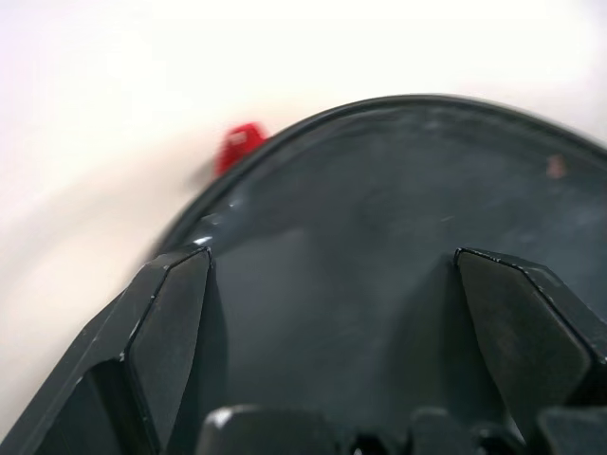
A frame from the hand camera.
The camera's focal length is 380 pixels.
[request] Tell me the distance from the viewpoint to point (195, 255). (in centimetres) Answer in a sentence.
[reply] It's 9.4 centimetres away.
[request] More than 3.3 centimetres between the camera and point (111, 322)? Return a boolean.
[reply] true
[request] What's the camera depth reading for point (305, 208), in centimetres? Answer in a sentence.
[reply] The camera is 11.5 centimetres from point (305, 208).
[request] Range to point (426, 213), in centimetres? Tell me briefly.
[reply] Roughly 11.8 centimetres from the viewpoint.
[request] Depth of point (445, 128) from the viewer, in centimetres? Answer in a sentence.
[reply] Point (445, 128) sits about 13.0 centimetres away.
